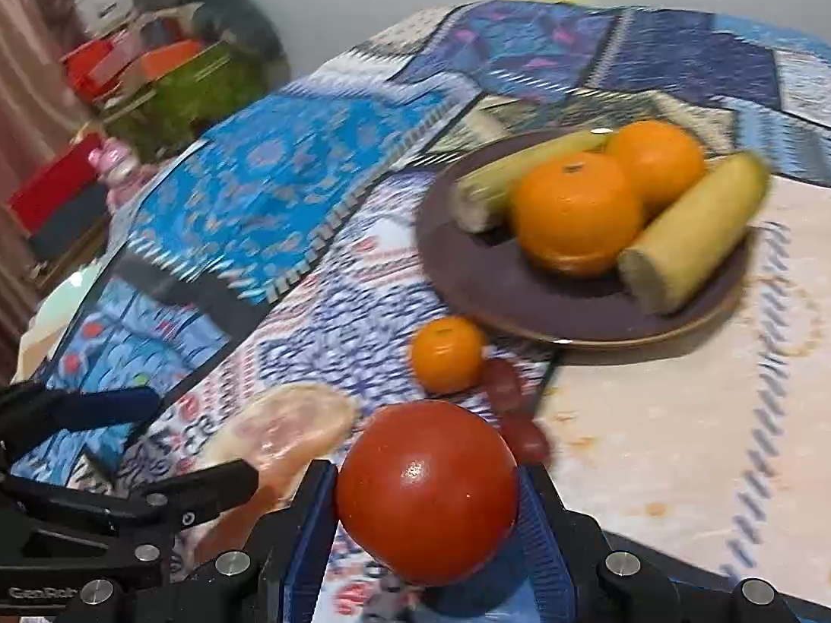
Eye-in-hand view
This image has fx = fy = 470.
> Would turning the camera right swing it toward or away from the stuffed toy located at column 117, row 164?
Away from
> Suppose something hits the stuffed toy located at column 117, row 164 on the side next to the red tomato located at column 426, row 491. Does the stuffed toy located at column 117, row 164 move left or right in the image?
Left
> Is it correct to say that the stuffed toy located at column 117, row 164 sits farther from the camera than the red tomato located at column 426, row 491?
Yes
